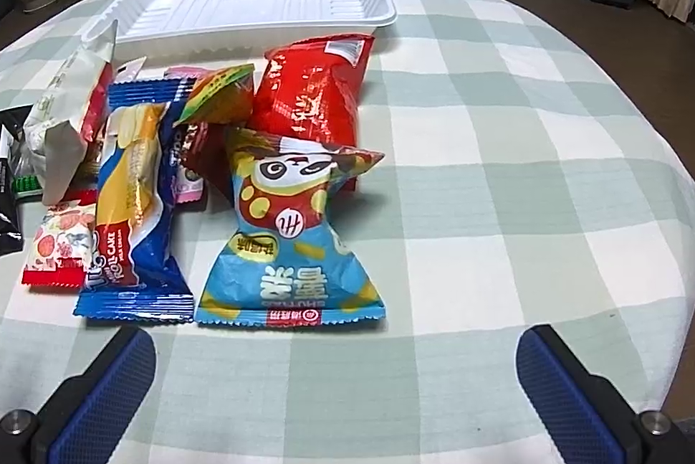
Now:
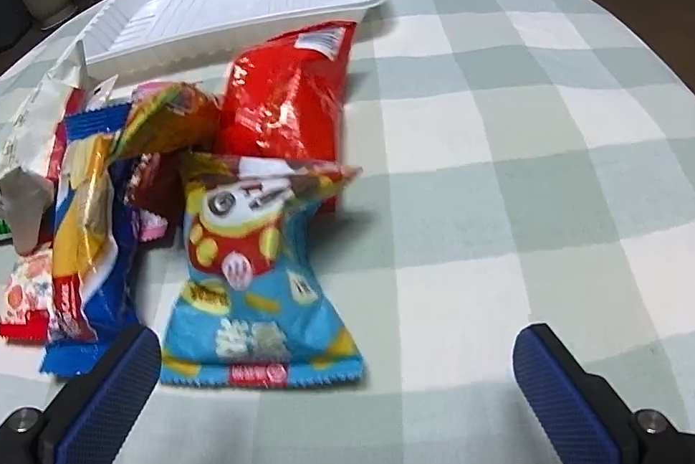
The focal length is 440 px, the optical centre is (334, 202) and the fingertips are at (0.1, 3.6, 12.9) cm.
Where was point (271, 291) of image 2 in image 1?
[319, 241]
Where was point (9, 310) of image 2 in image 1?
[38, 259]
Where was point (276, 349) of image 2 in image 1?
[316, 292]
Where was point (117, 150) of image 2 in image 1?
[180, 115]
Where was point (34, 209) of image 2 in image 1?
[69, 165]
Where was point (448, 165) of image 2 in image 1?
[445, 163]
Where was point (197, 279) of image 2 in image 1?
[246, 231]
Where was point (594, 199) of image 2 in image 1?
[563, 200]
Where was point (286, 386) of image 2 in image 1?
[319, 326]
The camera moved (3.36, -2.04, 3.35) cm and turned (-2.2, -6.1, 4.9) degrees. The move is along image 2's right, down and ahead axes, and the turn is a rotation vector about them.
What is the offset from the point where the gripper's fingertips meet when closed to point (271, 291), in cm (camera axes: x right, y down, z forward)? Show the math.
In image 1: (319, 241)
Lens distortion: small
With the camera's turn undone = (319, 241) rotated by (2.2, 6.1, -4.9) degrees = (369, 223)
Disparity in x = 369 - 271 = 98 px
Pixels from centre = 369 - 334 = 35 px
Depth = (focal length * move right - pixels from centre * move ahead) / disparity = (440 * 3.36 - 35 * 3.35) / 98 = (1478.4 - 117.25) / 98 = 1361.15 / 98 = 13.9 cm
Right of the camera = (x - centre x) * depth / focal length = (271 - 334) * 13.9 / 440 = -2.0 cm
Down from the camera = (y - centre y) * depth / focal length = (291 - 202) * 13.9 / 440 = 2.8 cm
Offset = (right, down, depth) - fingertips = (-2.0, 2.8, 13.9) - (0.1, 3.6, 12.9) = (-2.1, -0.8, 1.0) cm
Is that point where the fingertips would close? maybe
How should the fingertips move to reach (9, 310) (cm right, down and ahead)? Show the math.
In image 1: (38, 259)
Lens distortion: too large to triangulate
Estimated depth ~ 17.1 cm
Right of the camera ~ -16.3 cm
Down from the camera ~ 5.4 cm
Offset = (right, down, depth) - fingertips = (-16.3, 5.4, 17.1) - (0.1, 3.6, 12.9) = (-16.4, 1.8, 4.2) cm
Is that point where the fingertips would close? no
